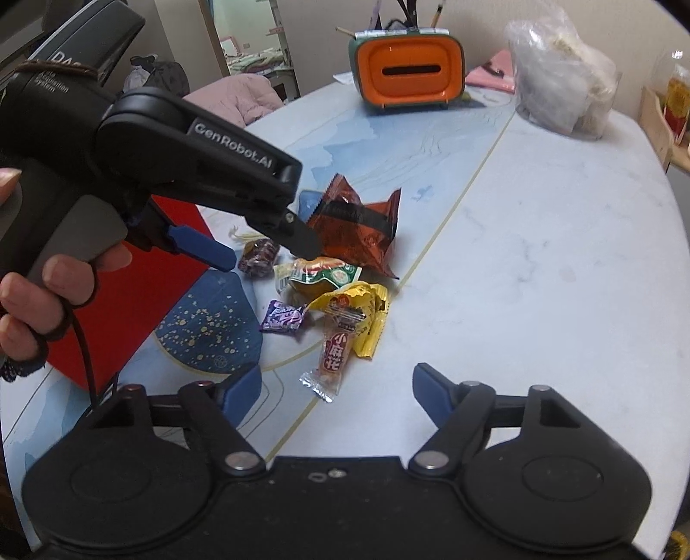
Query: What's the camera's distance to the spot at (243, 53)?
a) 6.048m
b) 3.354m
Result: b)
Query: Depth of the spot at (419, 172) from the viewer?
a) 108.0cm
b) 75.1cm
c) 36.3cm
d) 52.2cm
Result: c)
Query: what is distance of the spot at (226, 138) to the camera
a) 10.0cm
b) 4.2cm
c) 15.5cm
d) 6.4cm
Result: a)
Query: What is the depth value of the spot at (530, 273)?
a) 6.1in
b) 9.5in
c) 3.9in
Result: b)
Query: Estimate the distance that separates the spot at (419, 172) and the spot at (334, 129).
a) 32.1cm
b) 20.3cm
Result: b)
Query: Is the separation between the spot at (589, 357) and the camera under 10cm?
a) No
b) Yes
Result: a)
